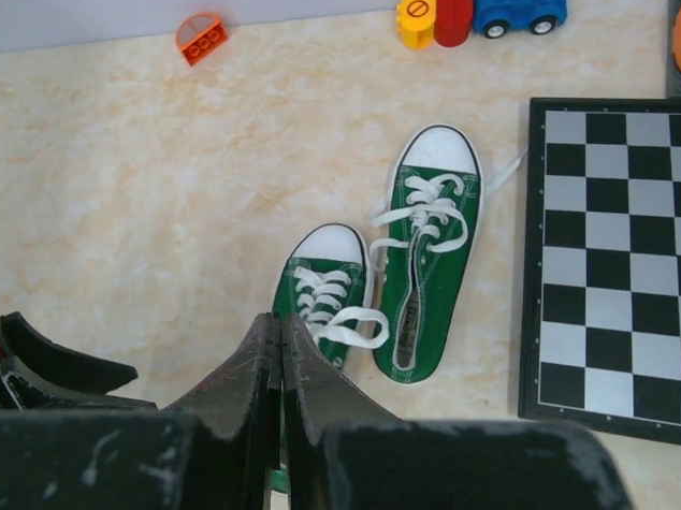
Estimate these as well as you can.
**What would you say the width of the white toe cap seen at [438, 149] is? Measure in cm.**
6.1 centimeters

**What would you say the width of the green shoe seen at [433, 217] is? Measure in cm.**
8.7 centimeters

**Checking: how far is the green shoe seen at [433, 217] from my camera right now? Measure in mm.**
426 millimeters

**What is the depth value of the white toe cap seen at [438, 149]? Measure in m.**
0.457 meters

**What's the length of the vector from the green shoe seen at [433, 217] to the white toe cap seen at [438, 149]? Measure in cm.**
7.8 centimeters

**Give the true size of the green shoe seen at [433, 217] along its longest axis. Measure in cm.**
24.9 centimeters

